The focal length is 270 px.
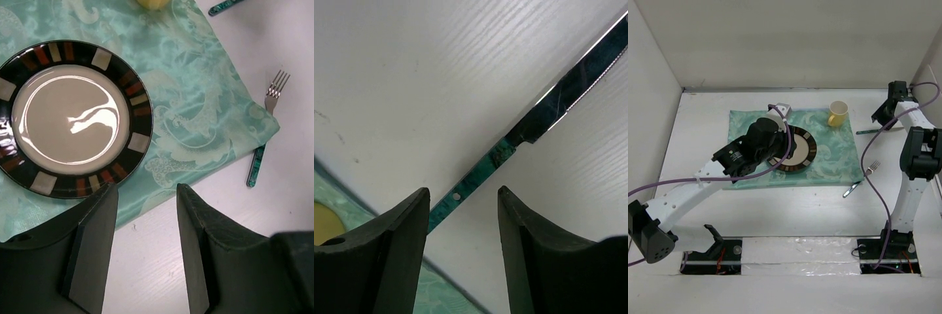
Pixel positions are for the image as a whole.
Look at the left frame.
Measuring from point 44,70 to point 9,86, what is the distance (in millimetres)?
52

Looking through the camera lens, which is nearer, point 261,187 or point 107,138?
point 107,138

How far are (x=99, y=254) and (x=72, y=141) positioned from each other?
286 mm

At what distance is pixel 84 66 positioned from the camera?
1.264 ft

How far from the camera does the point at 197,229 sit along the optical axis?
81 millimetres

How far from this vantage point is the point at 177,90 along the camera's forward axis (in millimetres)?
427

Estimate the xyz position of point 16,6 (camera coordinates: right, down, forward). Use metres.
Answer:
(-0.203, -0.217, 0.380)

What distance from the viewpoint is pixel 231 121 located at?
1.439 feet

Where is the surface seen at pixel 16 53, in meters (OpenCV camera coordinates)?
(-0.198, -0.146, 0.371)

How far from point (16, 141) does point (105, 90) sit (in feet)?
0.46

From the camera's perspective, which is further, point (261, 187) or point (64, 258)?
point (261, 187)

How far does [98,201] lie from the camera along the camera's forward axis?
0.11 metres

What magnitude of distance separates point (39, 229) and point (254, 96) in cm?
45.2

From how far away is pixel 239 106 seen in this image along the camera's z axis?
0.45 meters

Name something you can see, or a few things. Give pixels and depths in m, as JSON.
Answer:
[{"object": "green-handled fork", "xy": [256, 169], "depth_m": 0.435}, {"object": "plate", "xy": [66, 117], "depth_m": 0.371}]

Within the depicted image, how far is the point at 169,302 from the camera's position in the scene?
0.37 metres

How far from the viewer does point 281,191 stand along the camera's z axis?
1.466 ft
